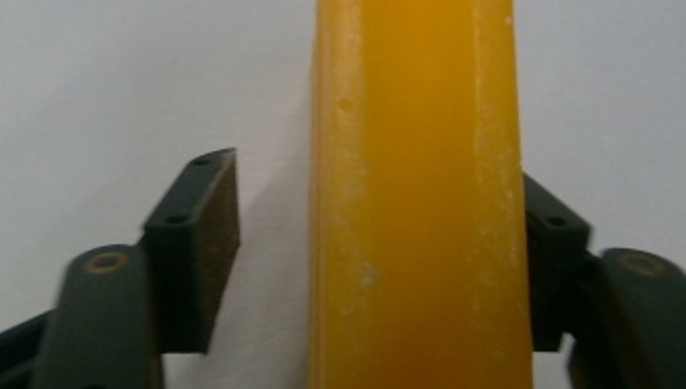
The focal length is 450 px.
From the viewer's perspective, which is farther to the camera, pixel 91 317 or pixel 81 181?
pixel 81 181

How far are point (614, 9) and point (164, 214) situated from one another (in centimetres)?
15.5

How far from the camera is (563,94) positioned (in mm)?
145

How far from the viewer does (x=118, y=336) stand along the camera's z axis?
0.188 ft

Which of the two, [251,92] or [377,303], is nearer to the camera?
[377,303]

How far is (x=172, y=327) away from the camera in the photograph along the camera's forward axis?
78mm

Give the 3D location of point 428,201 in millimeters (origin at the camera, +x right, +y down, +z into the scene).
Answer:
(13, 1, 70)

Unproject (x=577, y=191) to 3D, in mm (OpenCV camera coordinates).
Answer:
(71, -1, 141)

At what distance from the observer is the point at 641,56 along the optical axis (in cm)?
14.9

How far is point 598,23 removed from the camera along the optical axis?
14.9 cm

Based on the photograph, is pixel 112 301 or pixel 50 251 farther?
pixel 50 251

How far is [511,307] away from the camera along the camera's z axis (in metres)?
0.07

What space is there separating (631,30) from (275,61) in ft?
0.38

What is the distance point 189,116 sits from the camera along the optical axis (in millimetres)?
133

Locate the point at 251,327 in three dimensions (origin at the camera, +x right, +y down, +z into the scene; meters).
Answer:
(-0.026, 0.038, 0.127)

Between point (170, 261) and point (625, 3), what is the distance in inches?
6.36

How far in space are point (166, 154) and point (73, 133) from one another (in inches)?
1.12

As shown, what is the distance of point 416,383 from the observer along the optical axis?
0.216 ft

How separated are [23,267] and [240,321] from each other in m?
0.06

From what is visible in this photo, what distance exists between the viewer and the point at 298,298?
12.9 centimetres
